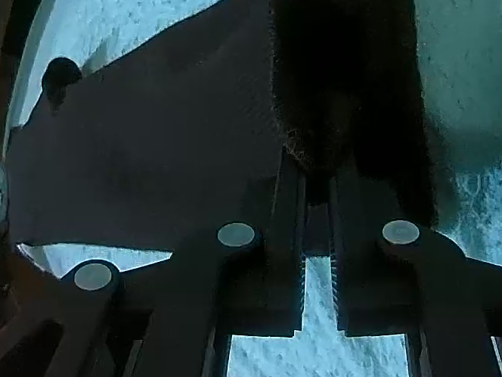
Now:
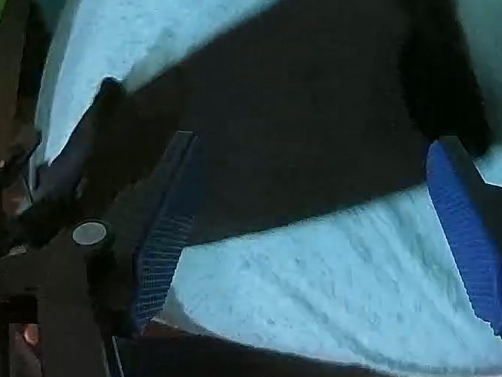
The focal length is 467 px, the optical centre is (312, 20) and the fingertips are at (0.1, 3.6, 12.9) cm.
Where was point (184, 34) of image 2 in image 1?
[145, 21]
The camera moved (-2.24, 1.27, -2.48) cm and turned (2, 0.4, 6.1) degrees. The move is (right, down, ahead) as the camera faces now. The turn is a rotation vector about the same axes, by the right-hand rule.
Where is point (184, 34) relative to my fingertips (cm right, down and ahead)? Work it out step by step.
Match in image 1: (145, 21)
Lens distortion: too large to triangulate
Depth by eye ≈ 34.3 cm
Right of the camera ≈ -9.7 cm
Down from the camera ≈ 1.1 cm
Offset = (right, down, depth) - fingertips = (-9.7, 1.1, 34.3) - (0.1, 3.6, 12.9) = (-9.8, -2.5, 21.4) cm
Between the fingers? no
